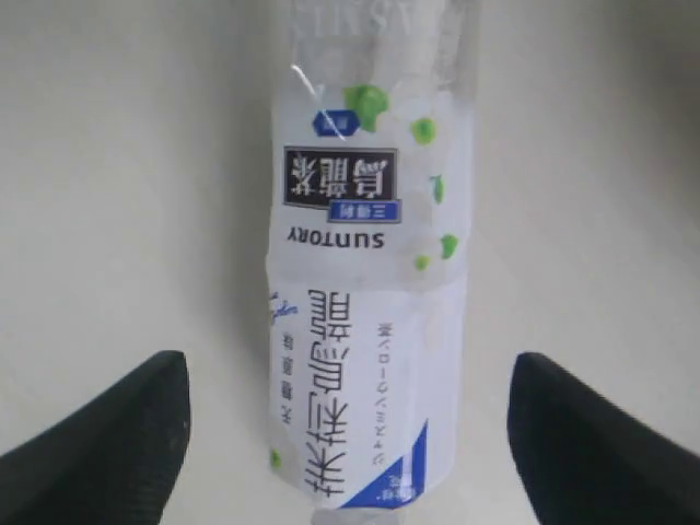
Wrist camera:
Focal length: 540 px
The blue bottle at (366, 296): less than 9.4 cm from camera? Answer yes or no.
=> no
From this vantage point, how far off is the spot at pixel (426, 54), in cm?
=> About 14 cm from the camera.
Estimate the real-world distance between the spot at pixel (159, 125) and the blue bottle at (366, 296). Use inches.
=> I'd say 4 in.
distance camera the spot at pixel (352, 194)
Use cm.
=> Roughly 14 cm from the viewpoint.
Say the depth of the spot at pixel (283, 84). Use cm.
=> About 14 cm from the camera.
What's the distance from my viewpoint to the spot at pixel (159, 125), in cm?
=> Somewhere near 20 cm.
